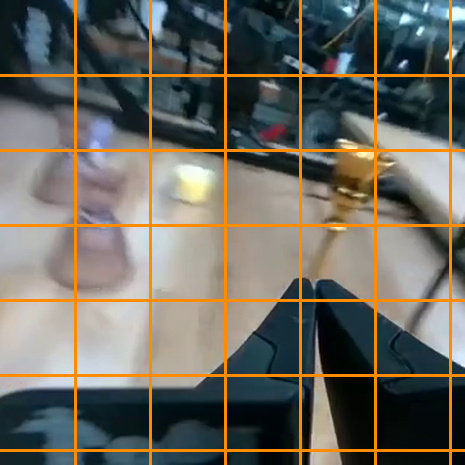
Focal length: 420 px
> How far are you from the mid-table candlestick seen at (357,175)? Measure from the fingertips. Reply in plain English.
It measures 12.1 centimetres.
